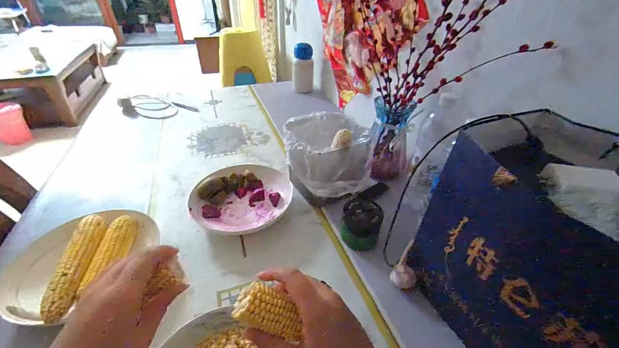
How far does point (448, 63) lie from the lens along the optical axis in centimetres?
51.7

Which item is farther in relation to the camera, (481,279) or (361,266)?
(361,266)

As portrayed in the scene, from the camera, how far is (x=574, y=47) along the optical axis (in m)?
0.344

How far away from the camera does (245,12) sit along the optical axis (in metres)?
2.530

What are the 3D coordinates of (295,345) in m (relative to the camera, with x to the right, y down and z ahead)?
(-0.013, 0.167, 0.268)

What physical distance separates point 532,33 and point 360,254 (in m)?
0.424

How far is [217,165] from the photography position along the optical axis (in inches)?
28.18

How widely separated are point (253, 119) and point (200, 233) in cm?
50.3

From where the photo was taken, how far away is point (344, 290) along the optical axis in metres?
0.437

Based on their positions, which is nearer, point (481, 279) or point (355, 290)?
point (481, 279)

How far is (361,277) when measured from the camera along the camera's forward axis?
0.457 m

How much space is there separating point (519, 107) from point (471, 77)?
3.84 inches

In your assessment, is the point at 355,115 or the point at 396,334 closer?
the point at 396,334

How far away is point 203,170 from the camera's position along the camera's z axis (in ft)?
2.275

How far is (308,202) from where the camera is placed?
602 millimetres

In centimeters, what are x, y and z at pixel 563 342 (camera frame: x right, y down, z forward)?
(21.8, 14.5, 23.6)

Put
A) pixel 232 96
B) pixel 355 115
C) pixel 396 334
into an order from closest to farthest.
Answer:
pixel 396 334, pixel 355 115, pixel 232 96

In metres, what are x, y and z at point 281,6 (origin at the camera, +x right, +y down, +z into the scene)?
(-0.137, -0.833, 1.364)

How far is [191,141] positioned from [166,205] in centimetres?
27.5

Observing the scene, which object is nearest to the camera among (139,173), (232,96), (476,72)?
(476,72)

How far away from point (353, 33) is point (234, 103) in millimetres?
501

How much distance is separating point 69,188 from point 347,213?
2.004ft

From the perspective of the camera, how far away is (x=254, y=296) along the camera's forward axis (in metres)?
0.277
